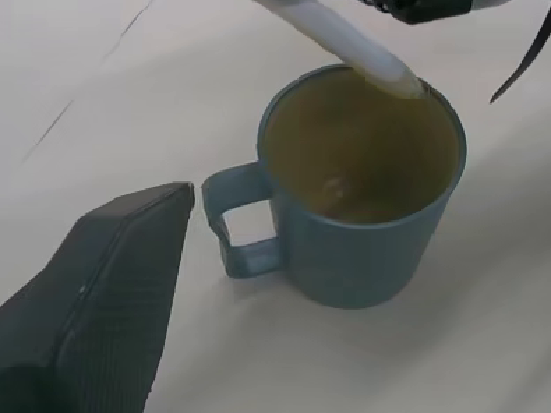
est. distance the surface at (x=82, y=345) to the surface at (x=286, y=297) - 0.211 m
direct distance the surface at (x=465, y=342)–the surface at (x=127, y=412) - 0.208 m
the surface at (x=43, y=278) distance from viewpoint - 0.071 m
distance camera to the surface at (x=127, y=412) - 0.077 m
